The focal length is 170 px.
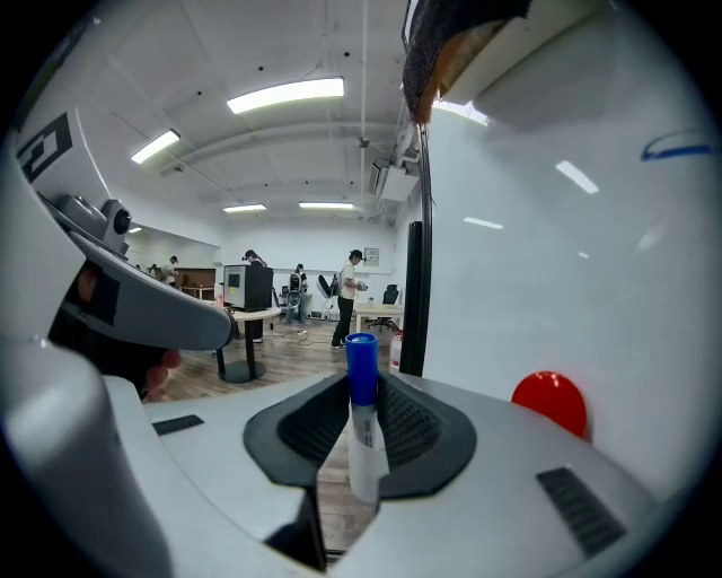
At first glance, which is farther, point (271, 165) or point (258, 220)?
point (258, 220)

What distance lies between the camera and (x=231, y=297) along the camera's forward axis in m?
1.56

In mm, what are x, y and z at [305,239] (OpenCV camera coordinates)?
(-1569, -1276, 4334)

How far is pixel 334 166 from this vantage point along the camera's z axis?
2836mm

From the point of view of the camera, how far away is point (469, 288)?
9.6 centimetres

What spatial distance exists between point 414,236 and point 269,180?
4319mm

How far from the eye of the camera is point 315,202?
11.754ft

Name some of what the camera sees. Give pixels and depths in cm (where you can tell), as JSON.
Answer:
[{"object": "blue cap", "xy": [361, 370], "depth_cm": 9.4}, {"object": "red magnet", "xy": [548, 402]}]

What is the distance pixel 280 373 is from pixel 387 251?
3.86 m

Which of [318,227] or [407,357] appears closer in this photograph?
[407,357]

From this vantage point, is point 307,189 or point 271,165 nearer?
point 271,165

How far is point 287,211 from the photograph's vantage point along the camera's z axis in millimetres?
4182

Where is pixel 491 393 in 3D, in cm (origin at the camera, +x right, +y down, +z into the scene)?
(6.4, 5.3, 6.5)

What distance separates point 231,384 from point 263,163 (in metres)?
3.69

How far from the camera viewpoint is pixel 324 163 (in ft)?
8.97

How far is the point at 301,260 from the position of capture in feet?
14.33

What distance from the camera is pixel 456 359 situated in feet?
0.34

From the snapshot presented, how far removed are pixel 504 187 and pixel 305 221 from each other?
4.86 metres
